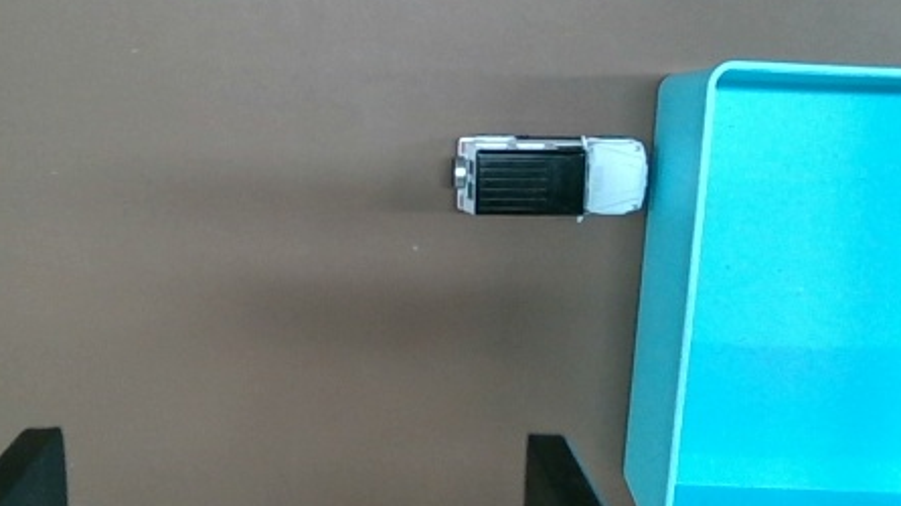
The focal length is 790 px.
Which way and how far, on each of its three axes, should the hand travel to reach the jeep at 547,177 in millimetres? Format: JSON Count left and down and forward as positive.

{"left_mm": -137, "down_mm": -16, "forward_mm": 339}

